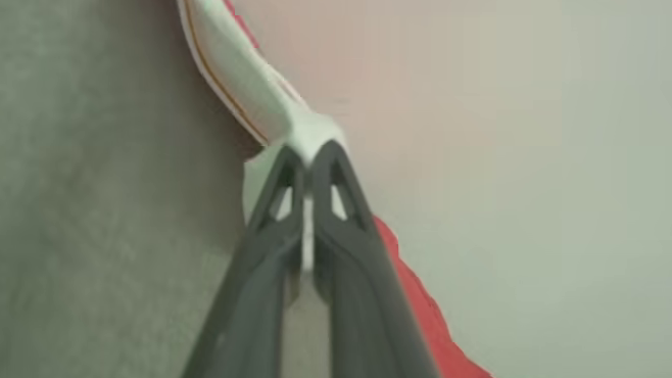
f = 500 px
distance from camera to the pale wall near (616, 9) ... 45.9 cm.
distance from camera to point (578, 175) ... 57.5 cm.
distance from camera to point (60, 177) ... 11.8 cm.
distance from camera to point (40, 340) ... 10.1 cm.
